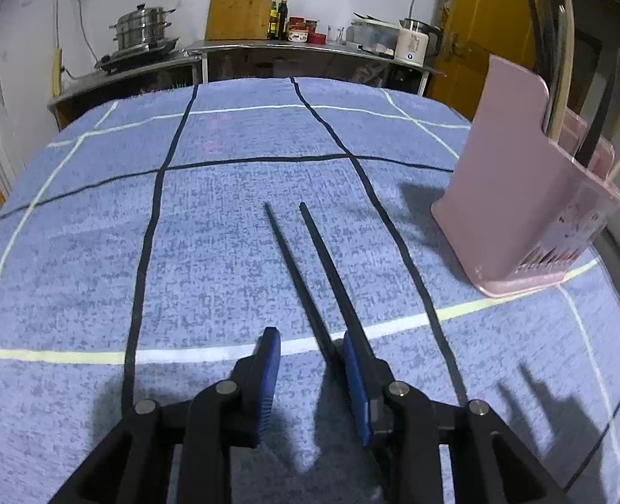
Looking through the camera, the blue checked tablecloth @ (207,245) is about 15.5 centimetres away.
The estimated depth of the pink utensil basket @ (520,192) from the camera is 11.8 centimetres.
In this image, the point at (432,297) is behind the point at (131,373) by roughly 4.9 centimetres.
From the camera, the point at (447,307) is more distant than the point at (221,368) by 3.4 centimetres.
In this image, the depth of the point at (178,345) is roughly 11.4 centimetres.
